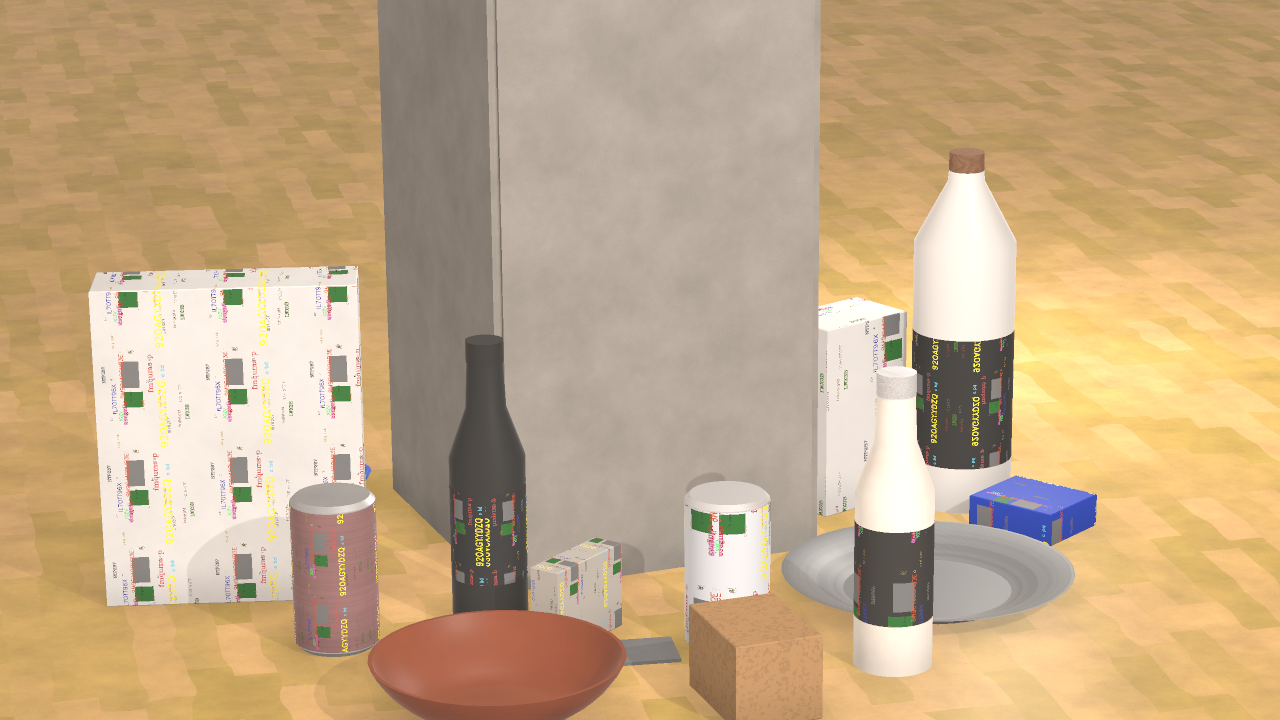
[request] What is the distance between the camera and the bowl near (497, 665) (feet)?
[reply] 7.8
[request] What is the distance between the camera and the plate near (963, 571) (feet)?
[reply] 8.5
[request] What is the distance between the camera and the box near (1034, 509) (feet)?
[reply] 8.7
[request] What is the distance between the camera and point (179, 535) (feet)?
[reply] 8.3
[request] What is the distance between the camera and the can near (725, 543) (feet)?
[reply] 7.8
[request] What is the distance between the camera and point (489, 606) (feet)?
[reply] 8.1
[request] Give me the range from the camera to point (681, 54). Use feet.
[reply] 8.2
